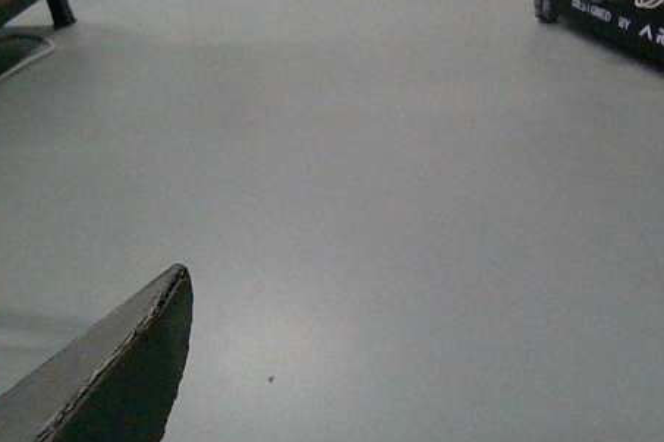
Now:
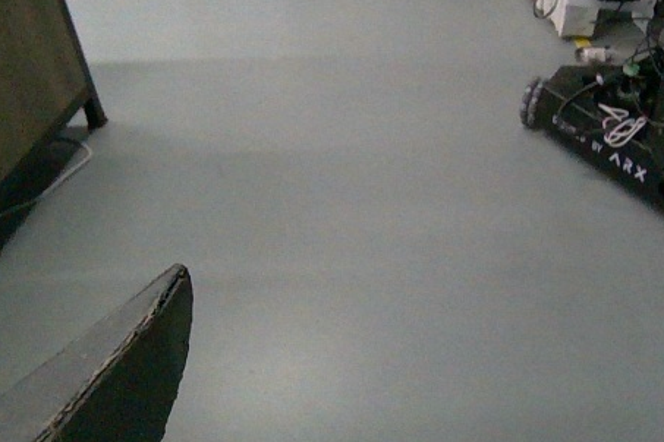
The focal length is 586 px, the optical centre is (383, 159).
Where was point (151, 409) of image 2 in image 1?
on the gripper
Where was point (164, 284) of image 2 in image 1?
on the gripper
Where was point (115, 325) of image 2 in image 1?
on the gripper
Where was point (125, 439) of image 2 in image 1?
on the gripper
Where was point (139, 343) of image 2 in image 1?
on the gripper
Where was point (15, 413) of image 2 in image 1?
on the gripper
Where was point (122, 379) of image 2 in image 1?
on the gripper
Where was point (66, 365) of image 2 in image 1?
on the gripper
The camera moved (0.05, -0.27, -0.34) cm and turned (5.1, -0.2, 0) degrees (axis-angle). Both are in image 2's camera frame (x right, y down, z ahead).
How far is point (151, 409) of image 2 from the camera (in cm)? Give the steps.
In image 1: it moves with the camera, so can't triangulate
Depth by eye ≈ 8.6 cm
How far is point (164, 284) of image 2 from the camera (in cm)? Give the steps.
In image 1: it moves with the camera, so can't triangulate
Depth by eye ≈ 9.1 cm
